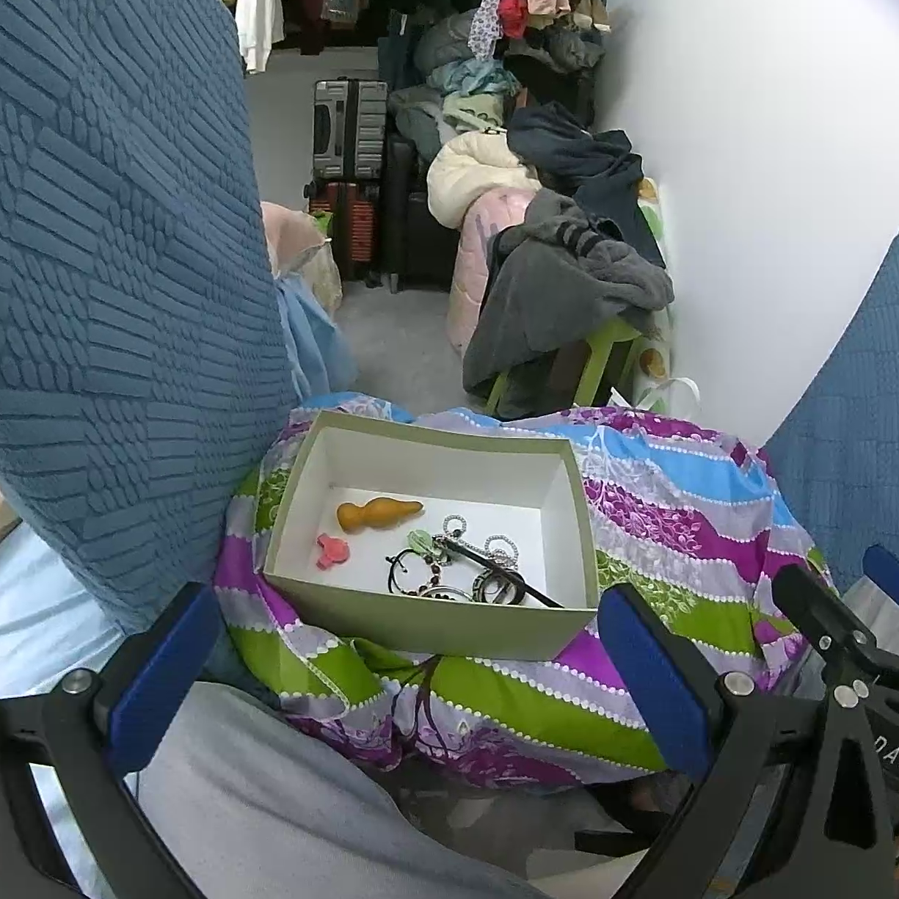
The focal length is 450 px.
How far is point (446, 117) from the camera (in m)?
1.204
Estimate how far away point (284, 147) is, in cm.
173.8
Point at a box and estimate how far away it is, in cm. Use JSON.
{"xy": [521, 490], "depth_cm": 46.0}
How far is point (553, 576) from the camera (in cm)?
40.2
